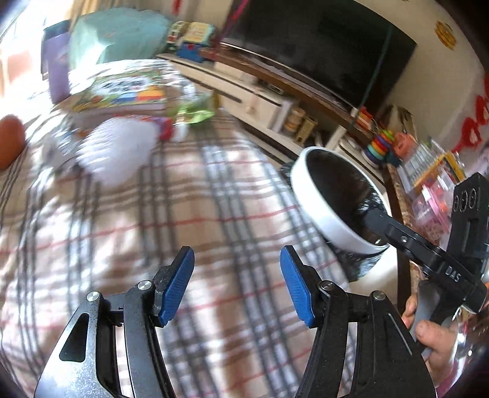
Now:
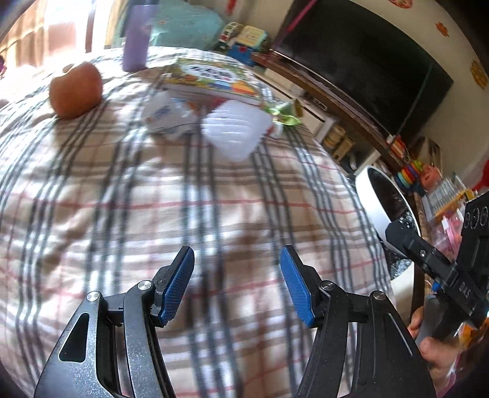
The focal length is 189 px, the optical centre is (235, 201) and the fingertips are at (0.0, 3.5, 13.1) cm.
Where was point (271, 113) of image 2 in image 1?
[176, 114]
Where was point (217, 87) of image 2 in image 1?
[119, 102]
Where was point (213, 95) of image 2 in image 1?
[114, 112]
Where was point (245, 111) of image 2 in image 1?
[112, 130]
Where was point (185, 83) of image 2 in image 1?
[89, 107]
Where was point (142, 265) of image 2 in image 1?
[45, 299]
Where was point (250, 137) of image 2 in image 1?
[118, 158]
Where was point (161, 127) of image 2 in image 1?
[56, 165]
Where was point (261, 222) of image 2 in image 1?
[133, 251]
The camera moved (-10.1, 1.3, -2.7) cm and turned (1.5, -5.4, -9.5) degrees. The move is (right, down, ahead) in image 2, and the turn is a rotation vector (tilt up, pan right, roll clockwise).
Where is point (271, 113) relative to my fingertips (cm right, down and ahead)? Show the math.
In image 1: (176, 114)
Lens distortion: too large to triangulate
Depth by eye ~ 29.4 cm
Right of the camera ~ 6.2 cm
Down from the camera ~ -15.0 cm
Offset = (right, down, depth) - fingertips = (6.2, -15.0, 29.4) - (0.0, 3.5, 13.1) = (6.2, -18.5, 16.3) cm
Would the fingertips close on that exact spot? no
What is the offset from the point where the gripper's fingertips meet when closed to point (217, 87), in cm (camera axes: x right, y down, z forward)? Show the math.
In image 1: (119, 102)
Lens distortion: too large to triangulate
Depth by eye ~ 26.9 cm
Right of the camera ~ -3.0 cm
Down from the camera ~ -18.6 cm
Offset = (right, down, depth) - fingertips = (-3.0, -18.6, 26.9) - (0.0, 3.5, 13.1) = (-3.0, -22.1, 13.8) cm
Would the fingertips close on that exact spot? no
